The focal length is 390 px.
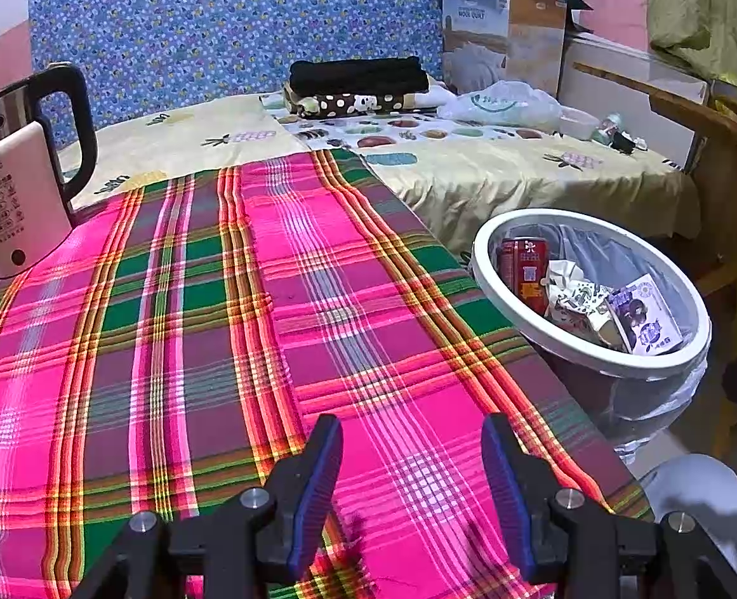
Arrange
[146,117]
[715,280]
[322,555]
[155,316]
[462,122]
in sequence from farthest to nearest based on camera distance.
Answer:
[146,117], [462,122], [715,280], [155,316], [322,555]

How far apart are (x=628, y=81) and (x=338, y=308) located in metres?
0.559

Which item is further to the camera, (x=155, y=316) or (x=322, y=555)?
(x=155, y=316)

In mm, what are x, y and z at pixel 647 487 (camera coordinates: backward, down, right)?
(-211, 139, 204)

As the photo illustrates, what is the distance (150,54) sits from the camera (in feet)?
3.399

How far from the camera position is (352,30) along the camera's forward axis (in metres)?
1.242

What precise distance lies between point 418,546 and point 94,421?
20.6 centimetres

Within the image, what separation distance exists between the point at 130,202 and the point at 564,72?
151.9 cm

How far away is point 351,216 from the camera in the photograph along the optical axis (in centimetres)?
38.7

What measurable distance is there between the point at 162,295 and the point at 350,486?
0.220 m

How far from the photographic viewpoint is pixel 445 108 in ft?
3.564

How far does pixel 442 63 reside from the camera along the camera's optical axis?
1.390 m

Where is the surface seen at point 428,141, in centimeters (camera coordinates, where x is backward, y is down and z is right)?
(-86.4, -37.3, 13.3)

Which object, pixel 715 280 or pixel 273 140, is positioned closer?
pixel 715 280

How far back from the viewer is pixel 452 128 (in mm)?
987

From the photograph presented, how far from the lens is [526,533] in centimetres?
6.4

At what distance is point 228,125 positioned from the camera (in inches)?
40.71
